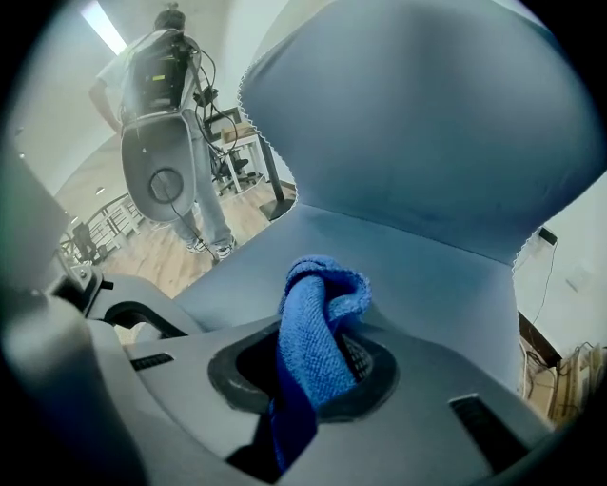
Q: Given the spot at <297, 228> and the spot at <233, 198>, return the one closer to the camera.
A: spot at <297, 228>
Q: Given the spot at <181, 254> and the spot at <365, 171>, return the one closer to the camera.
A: spot at <365, 171>
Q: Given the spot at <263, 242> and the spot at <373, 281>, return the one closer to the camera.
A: spot at <373, 281>
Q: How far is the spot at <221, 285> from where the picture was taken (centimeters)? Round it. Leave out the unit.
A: 16
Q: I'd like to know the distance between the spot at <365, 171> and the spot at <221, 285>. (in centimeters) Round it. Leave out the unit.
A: 23
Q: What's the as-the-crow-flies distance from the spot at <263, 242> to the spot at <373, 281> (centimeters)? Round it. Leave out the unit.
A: 16
